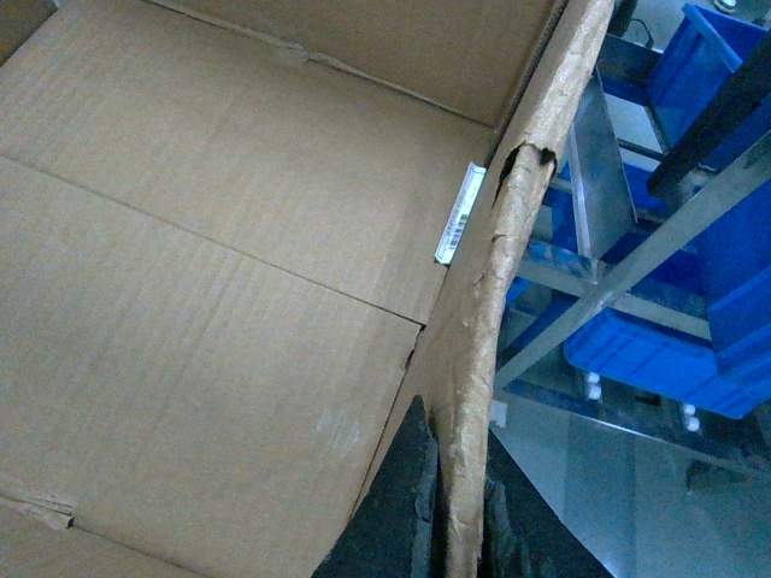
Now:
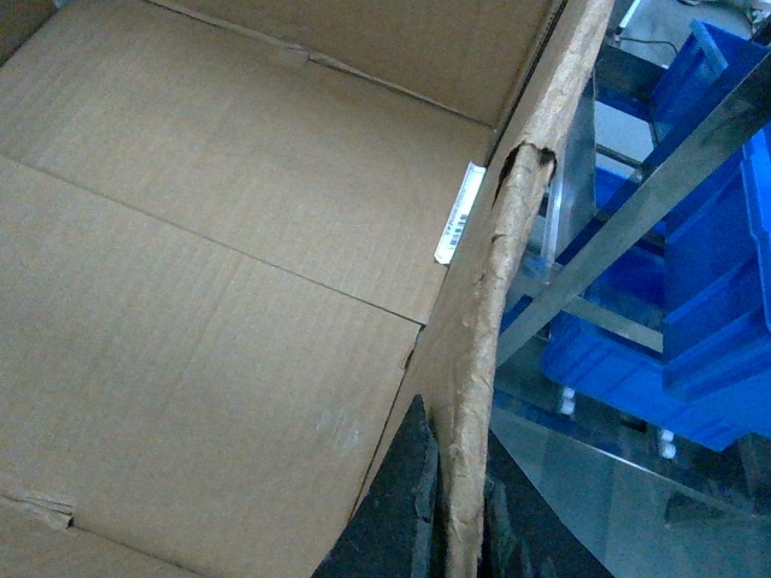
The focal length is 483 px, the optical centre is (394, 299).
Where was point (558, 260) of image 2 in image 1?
[604, 259]
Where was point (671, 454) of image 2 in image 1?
[696, 427]
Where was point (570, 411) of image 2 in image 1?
[597, 395]
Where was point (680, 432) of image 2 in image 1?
[701, 405]
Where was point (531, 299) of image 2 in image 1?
[577, 298]
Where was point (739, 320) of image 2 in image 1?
out of view
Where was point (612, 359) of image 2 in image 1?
[637, 342]
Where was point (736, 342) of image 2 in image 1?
out of view
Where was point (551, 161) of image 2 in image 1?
on the gripper
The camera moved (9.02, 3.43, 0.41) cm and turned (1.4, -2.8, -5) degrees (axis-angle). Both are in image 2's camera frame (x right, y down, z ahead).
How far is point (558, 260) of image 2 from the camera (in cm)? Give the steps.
Same point in image 1: (604, 259)
Lens distortion: small
Without the rotation = (604, 259) rotated by (-1.4, 2.8, 5) degrees = (635, 290)
Disparity in x = 635 - 558 = 77 px
Pixels from centre = 635 - 394 = 241 px
Depth = (focal length × move right - pixels from centre × move ahead) / disparity = (483 × 9.02 - 241 × 0.41) / 77 = (4356.66 - 98.81) / 77 = 4257.85 / 77 = 55.3 cm
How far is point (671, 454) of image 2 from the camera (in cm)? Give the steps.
Same point in image 1: (696, 427)
Lens distortion: small
Without the rotation = (696, 427) rotated by (-1.4, 2.8, 5) degrees = (719, 472)
Disparity in x = 719 - 671 = 48 px
Pixels from centre = 719 - 394 = 325 px
Depth = (focal length × move right - pixels from centre × move ahead) / disparity = (483 × 9.02 - 325 × 0.41) / 48 = (4356.66 - 133.25) / 48 = 4223.41 / 48 = 88.0 cm
